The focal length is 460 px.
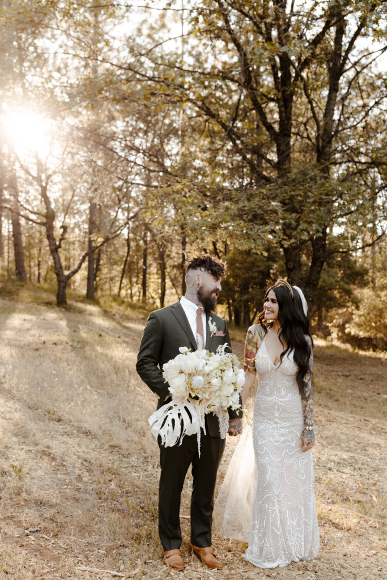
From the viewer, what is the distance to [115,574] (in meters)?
3.51

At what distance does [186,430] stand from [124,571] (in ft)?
4.09

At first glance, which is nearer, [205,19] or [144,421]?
[144,421]

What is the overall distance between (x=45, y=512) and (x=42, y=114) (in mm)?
8990

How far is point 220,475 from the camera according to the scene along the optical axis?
595 centimetres

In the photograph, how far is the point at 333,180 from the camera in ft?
35.3

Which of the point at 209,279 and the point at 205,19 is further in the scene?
the point at 205,19

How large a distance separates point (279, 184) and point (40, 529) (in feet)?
26.0

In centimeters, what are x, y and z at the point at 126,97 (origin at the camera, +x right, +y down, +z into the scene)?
(-142, -407, 981)

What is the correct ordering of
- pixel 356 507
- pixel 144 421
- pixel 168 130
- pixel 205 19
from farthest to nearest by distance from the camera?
pixel 168 130, pixel 205 19, pixel 144 421, pixel 356 507

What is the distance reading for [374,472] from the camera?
658cm

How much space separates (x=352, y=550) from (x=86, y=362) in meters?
7.07

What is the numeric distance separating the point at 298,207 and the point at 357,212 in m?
1.16

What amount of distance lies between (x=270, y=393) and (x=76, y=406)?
172 inches

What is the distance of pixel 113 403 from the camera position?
7.89 m

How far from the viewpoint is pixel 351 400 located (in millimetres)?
11508

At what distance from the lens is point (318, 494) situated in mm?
5613

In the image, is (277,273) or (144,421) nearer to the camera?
(144,421)

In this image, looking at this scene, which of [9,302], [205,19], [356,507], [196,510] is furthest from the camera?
[9,302]

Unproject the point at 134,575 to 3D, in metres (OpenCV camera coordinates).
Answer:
(-0.45, 2.15, 3.50)

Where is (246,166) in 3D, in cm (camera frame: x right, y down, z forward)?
(137, -318, 1199)

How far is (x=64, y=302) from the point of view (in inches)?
715

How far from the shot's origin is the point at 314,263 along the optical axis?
12133 mm
